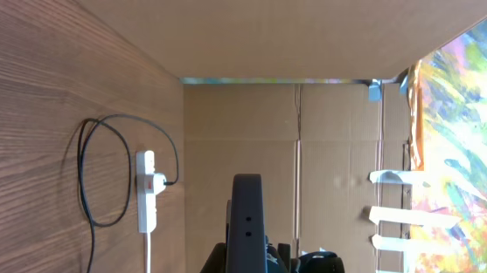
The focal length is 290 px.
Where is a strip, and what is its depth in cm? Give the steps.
Location: (382, 214)
Edge pixels: (369, 214), (457, 223)
Apparent size = √((457 − 369)² + (223 − 214)²) = 88 px
Physical size ≈ 32.6 cm
Distance = focal length × physical size / apparent size = 290 × 32.6 / 88 = 107.4 cm
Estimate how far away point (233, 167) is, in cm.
108.8
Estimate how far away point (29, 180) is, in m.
0.380
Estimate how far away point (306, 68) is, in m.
0.881
